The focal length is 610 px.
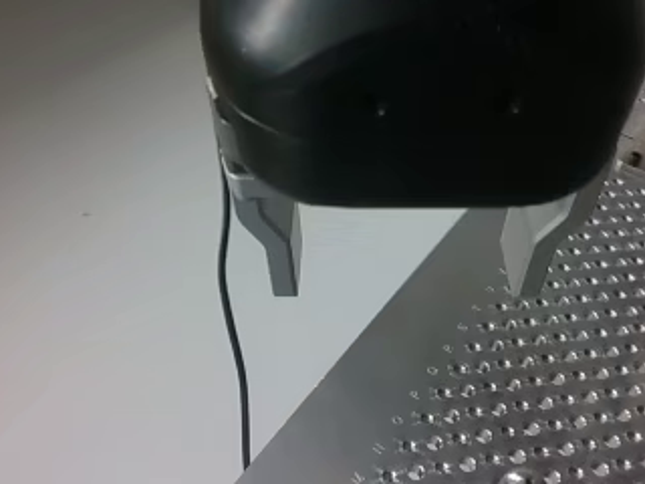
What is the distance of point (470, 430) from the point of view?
0.331 metres

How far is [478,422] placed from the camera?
33.5cm

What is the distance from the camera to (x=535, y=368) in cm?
36.1

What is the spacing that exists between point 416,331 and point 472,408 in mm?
59

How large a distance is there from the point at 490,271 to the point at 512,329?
1.96 inches

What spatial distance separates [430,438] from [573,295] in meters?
0.150

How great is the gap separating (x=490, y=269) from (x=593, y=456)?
13.9 cm

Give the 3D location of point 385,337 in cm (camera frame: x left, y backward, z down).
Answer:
(-3.9, -37.4, 5.9)

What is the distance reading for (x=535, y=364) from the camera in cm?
36.4

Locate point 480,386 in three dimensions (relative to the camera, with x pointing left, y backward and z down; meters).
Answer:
(-0.092, -0.351, 0.084)

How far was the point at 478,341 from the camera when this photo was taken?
37.3 centimetres

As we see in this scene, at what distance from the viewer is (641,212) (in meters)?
0.466

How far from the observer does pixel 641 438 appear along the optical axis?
0.331 metres

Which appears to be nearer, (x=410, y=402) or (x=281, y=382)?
(x=410, y=402)

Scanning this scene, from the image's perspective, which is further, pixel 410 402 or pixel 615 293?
pixel 615 293

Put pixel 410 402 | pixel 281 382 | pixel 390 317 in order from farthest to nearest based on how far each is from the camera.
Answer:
pixel 281 382 > pixel 390 317 > pixel 410 402

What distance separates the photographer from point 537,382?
355 mm

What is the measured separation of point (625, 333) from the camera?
38.7cm

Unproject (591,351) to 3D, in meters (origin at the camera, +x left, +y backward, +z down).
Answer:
(-0.168, -0.372, 0.068)

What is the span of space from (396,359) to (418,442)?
5.3 cm

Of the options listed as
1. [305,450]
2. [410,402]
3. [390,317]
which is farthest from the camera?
[390,317]

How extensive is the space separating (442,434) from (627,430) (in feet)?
0.349
